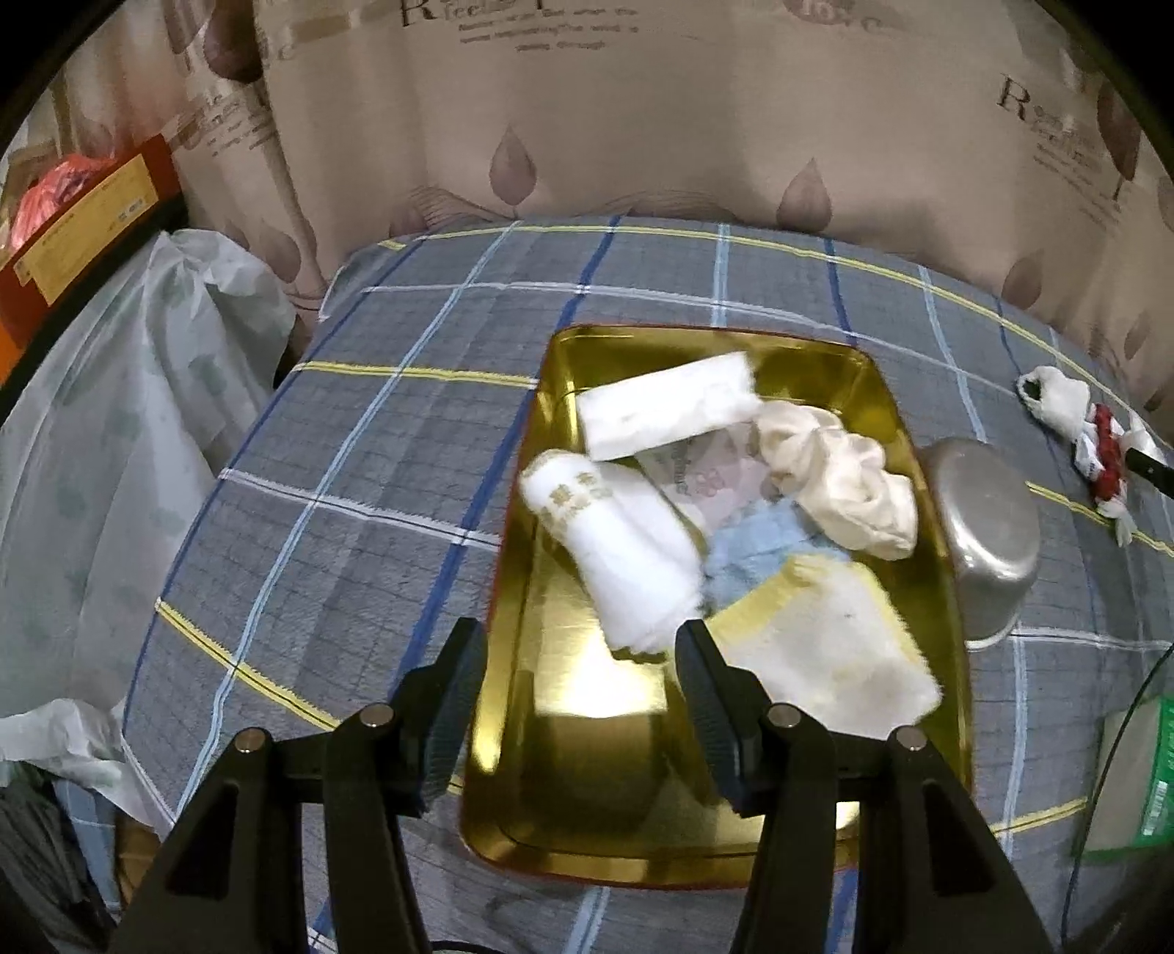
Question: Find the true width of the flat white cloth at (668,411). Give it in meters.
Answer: 0.028 meters

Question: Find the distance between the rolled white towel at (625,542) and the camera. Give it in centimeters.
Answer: 15.3 centimeters

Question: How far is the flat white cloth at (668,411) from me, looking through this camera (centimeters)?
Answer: 16.1 centimeters

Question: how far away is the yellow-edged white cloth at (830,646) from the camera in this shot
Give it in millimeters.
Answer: 112 millimeters

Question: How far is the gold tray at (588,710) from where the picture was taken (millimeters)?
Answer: 166 millimeters

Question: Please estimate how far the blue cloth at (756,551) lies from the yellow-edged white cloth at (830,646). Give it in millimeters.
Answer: 49 millimeters

